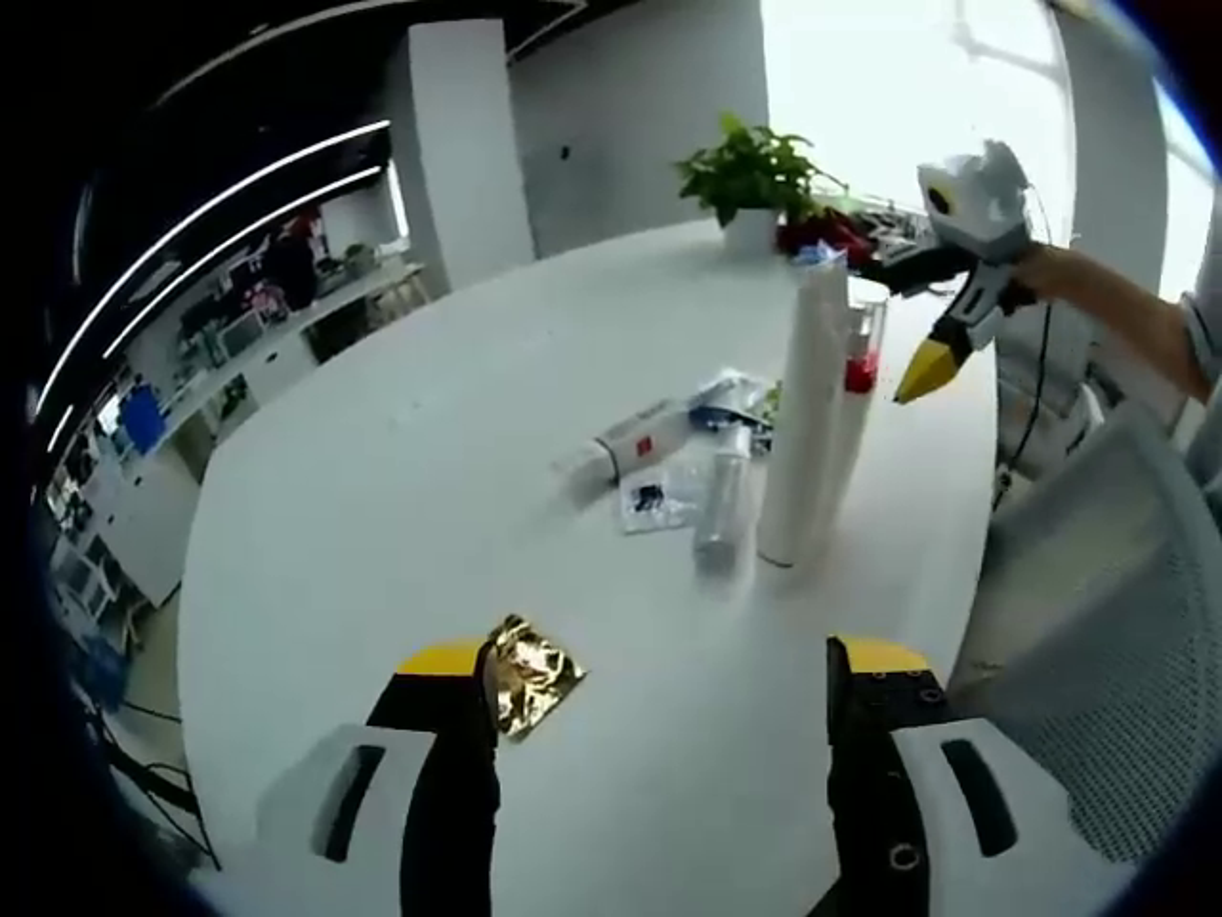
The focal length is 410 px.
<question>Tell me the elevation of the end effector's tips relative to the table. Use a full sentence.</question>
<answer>The tool tip's height over the table is 98 millimeters.</answer>
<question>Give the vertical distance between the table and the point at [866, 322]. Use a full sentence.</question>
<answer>The point at [866, 322] is 151 millimeters above the table.</answer>
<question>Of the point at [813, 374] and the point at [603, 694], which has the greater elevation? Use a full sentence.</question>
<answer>Of the point at [813, 374] and the point at [603, 694], the point at [813, 374] is higher.</answer>
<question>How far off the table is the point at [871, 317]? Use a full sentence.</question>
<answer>Relative to the table, the height of the point at [871, 317] is 153 millimeters.</answer>
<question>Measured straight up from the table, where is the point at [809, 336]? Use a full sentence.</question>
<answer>Relative to the table, the height of the point at [809, 336] is 165 millimeters.</answer>
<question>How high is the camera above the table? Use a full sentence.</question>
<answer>The camera is 218 millimeters above the table.</answer>
